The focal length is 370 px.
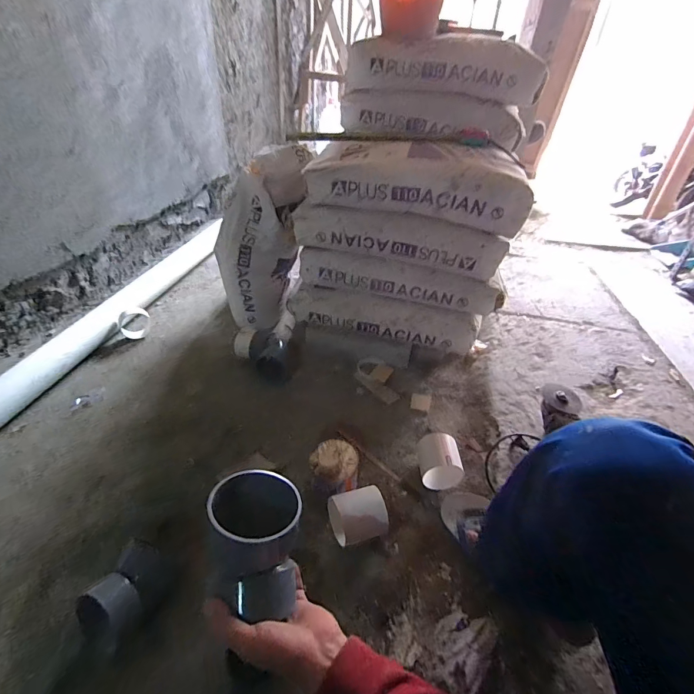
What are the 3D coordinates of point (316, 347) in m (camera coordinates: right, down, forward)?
(-0.100, 0.001, 1.213)

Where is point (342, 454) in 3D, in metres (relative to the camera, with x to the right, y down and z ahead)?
(-0.009, 0.223, 0.771)

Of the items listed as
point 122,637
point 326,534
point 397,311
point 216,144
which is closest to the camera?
point 122,637

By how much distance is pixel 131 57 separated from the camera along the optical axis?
4.719ft

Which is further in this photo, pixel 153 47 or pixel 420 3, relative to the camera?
pixel 153 47

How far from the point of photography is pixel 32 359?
1027 millimetres

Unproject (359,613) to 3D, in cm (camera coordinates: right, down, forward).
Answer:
(2.1, 45.4, 63.8)

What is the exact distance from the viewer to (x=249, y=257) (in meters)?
1.18

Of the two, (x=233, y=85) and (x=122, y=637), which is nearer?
(x=122, y=637)

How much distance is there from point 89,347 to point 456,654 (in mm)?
1202

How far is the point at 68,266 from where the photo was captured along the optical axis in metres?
1.30

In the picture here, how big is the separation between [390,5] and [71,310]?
1.45 meters

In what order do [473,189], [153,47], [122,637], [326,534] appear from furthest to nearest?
[153,47] → [473,189] → [326,534] → [122,637]

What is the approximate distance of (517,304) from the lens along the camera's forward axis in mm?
1510

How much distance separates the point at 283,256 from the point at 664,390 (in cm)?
126.6

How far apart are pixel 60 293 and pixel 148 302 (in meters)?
0.27

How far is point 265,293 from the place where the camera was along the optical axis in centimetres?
126.6

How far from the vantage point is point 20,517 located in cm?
73.7

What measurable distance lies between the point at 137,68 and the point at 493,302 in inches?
64.22

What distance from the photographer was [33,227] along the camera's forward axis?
3.766ft

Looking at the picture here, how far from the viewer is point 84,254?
1.36 m

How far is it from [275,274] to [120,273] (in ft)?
2.54

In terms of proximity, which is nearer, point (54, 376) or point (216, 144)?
point (54, 376)
